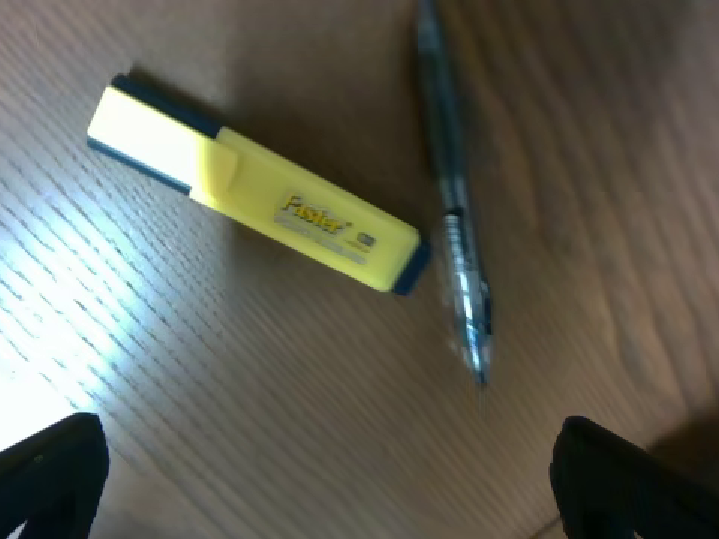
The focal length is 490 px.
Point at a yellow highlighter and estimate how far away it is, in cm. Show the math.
Pixel: (153, 134)
Endpoints: (98, 106), (420, 271)
Apparent size = √((420 − 98)² + (271 − 106)²) = 362 px
Physical size ≈ 11.5 cm
Depth = focal length × physical size / apparent size = 490 × 11.5 / 362 = 15.6 cm
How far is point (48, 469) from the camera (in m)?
0.077
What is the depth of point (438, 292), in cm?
19.1
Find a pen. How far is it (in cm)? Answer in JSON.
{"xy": [469, 285], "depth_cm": 18.4}
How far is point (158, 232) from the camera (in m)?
0.167
